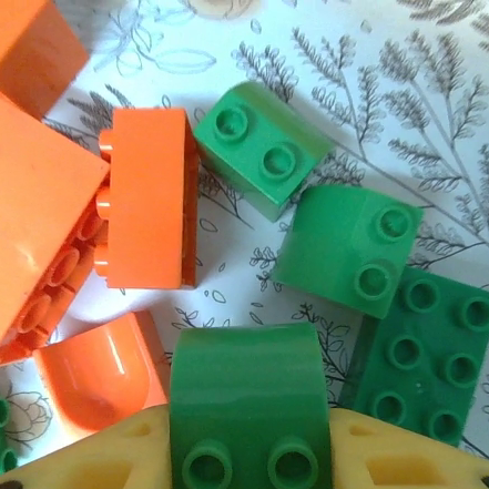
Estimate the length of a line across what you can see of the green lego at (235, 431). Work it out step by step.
Physical size: about 2.9 cm
Edge pixels: (170, 435), (328, 426)
Apparent size = sqrt((328 - 170)^2 + (435 - 426)^2) = 158 px
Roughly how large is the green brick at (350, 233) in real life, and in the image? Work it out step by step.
Physical size: about 3.1 cm
Edge pixels: (327, 299), (367, 189)
Apparent size = sqrt((367 - 327)^2 + (299 - 189)^2) = 117 px
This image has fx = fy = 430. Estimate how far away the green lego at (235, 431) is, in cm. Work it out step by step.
Distance = focal length * physical size / apparent size = 430 * 2.9 / 158 = 7.9 cm
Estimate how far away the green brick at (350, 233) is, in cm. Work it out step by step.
Distance = focal length * physical size / apparent size = 430 * 3.1 / 117 = 11.4 cm
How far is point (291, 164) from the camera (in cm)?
11.3
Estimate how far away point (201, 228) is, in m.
0.143
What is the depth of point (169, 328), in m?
0.141
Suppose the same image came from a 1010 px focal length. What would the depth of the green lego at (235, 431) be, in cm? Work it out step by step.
Distance = focal length * physical size / apparent size = 1010 * 2.9 / 158 = 18.5 cm
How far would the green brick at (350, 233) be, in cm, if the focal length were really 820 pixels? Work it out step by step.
Distance = focal length * physical size / apparent size = 820 * 3.1 / 117 = 21.7 cm
